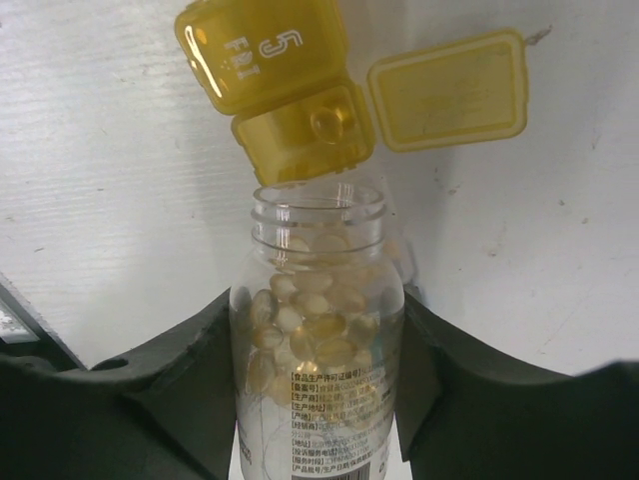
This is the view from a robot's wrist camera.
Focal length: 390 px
In this image, the spot at column 565, row 171 is behind the spot at column 442, row 445 by roughly 74mm.
In this image, the spot at column 409, row 165 is behind the spot at column 479, row 359 by roughly 74mm.
In this image, the spot at column 529, row 337 is behind the spot at column 217, row 319 by roughly 114mm.
From the viewpoint of this photo, the spot at column 580, row 204 is 161mm away.
